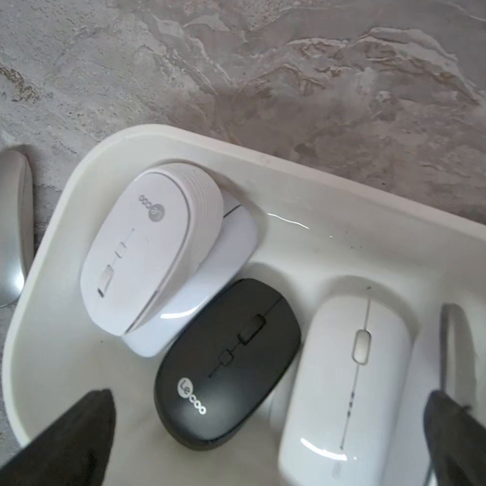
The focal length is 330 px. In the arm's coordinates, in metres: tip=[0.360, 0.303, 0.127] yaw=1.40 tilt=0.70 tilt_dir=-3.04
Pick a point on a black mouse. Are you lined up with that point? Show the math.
Black mouse: at (229, 362)
Spot straight below the gripper: (305, 355)
Offset right in the picture ≈ -0.043 m
Offset up in the picture ≈ -0.005 m
Picture right, in the arm's axes = (cos(yaw), sin(yaw)) = (cos(1.40), sin(1.40)) = (0.170, 0.985)
Picture up, in the arm's axes = (-sin(yaw), cos(yaw)) = (-0.985, 0.170)
Move = offset right · picture right + offset up · picture up = -0.043 · (0.170, 0.985) + (-0.005) · (-0.985, 0.170) = (-0.002, -0.043) m
Goal = tip + move = (0.360, 0.303) + (-0.002, -0.043) = (0.358, 0.260) m
Distance to move = √((-0.002)² + (-0.043)²) = 0.043 m
Lined up (within 0.02 m)? 0.043 ≥ 0.02, so no
